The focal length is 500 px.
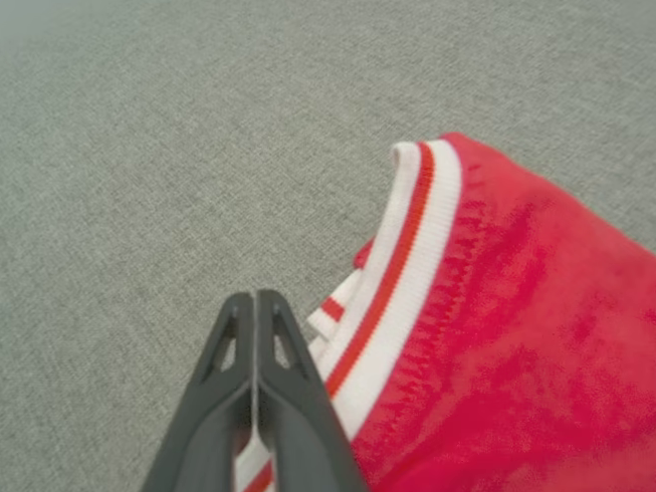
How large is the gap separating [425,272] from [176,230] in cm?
10.4

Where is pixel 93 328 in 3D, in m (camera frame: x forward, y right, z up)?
(0.162, -0.081, -0.029)

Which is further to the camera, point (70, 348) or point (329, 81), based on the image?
point (329, 81)

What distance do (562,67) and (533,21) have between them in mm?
39

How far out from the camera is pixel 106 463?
134 mm

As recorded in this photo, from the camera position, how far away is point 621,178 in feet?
0.564

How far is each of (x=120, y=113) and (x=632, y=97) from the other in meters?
0.214

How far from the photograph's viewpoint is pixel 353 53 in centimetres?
23.8

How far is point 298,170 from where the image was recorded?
7.57 inches

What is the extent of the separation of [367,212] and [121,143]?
12.5cm

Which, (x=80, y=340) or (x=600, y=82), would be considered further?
(x=600, y=82)

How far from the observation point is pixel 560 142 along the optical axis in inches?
7.29

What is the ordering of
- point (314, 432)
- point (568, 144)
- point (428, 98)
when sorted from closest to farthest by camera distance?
point (314, 432), point (568, 144), point (428, 98)

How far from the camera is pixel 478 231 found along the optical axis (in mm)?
115

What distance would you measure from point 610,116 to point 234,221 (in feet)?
0.444

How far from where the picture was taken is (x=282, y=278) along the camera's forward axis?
0.532 feet

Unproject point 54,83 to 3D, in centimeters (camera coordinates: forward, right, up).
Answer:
(27.2, -16.0, 9.7)

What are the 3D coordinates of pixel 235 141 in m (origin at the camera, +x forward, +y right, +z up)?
(0.209, -0.039, 0.045)

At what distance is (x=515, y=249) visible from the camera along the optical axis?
11.9 centimetres

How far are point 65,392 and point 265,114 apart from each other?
138 mm

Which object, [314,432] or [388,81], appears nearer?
[314,432]

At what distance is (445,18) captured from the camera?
24.7 cm

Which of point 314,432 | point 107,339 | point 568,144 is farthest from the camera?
point 568,144
